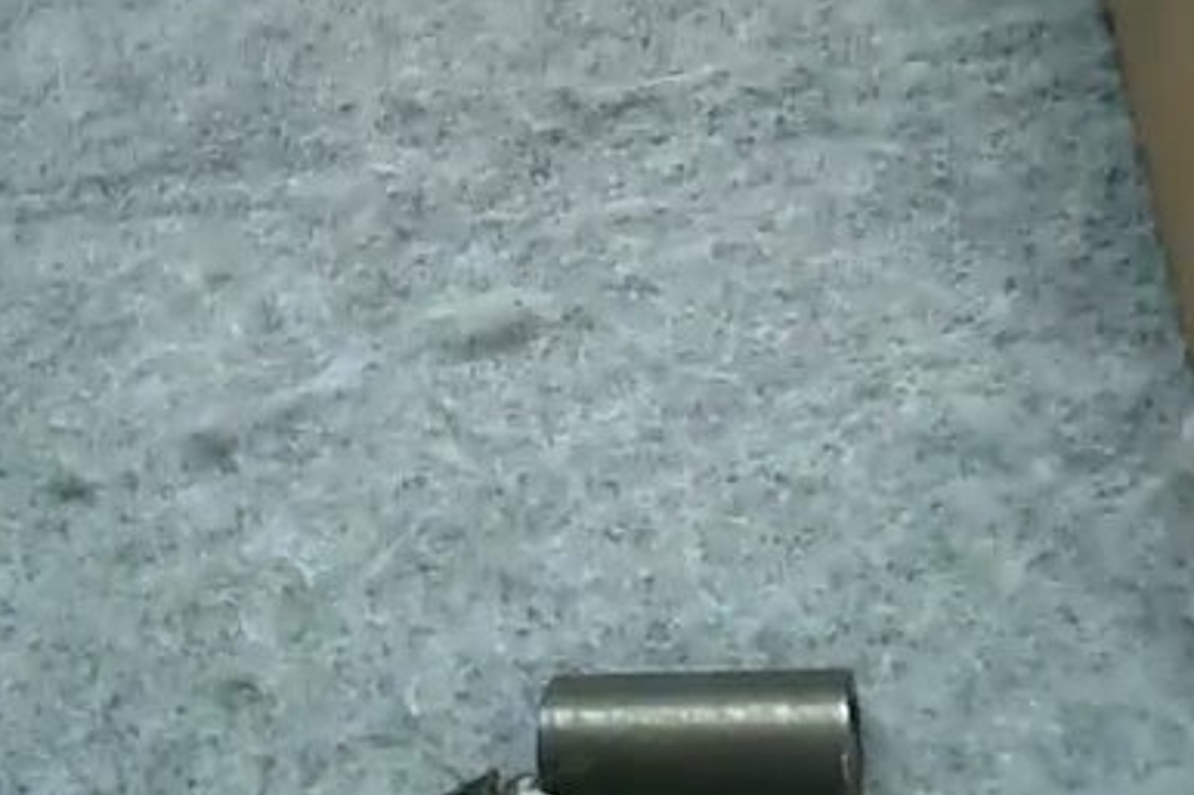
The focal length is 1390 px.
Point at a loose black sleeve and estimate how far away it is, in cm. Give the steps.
Location: (700, 750)
Edges: (536, 751), (861, 751)
Size in the image = 861 - 536 = 325 px
Actual size ~ 3.5 cm
Depth = focal length * actual size / size in the image = 1390 * 3.5 / 325 = 15.0 cm
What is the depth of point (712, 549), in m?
0.169
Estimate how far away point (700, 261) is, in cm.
18.0
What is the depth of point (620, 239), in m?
0.184
